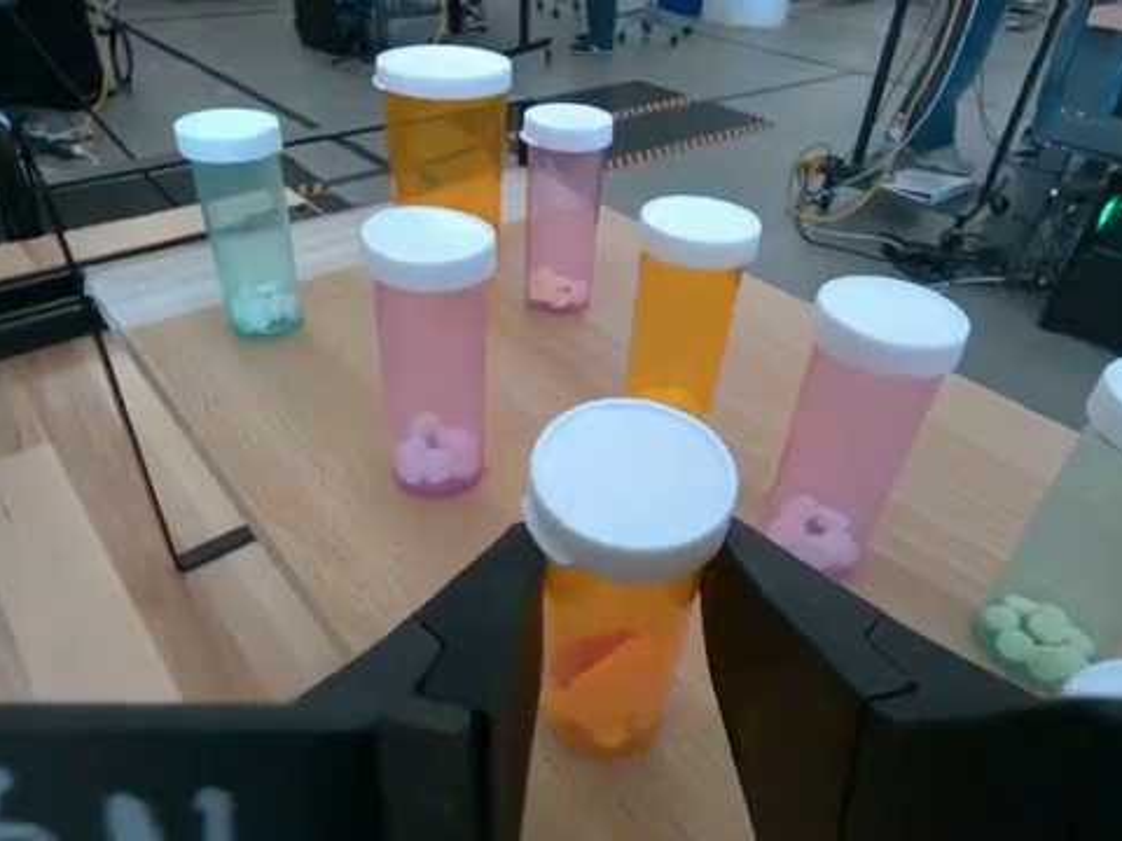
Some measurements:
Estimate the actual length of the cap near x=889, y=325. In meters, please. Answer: About 0.026 m.
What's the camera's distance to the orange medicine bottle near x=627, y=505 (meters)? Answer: About 0.093 m.
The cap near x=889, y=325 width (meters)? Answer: About 0.017 m.
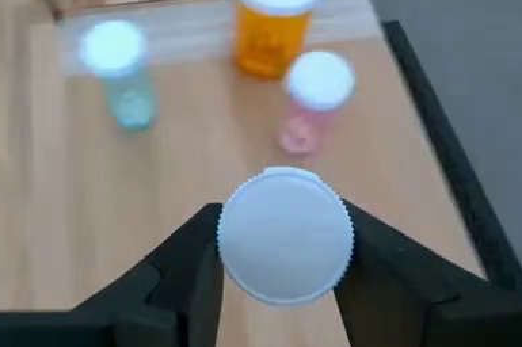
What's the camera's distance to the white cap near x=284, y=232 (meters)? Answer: About 0.085 m.
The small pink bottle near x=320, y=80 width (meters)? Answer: About 0.024 m.
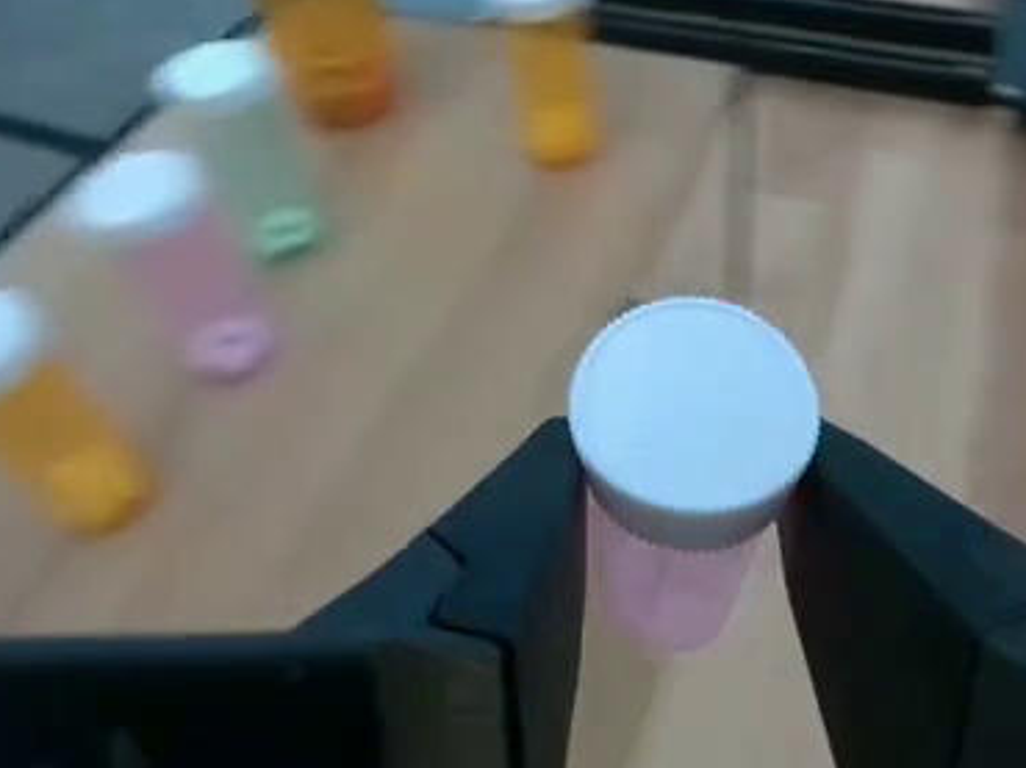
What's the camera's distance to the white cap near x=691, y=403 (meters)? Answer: About 0.093 m.
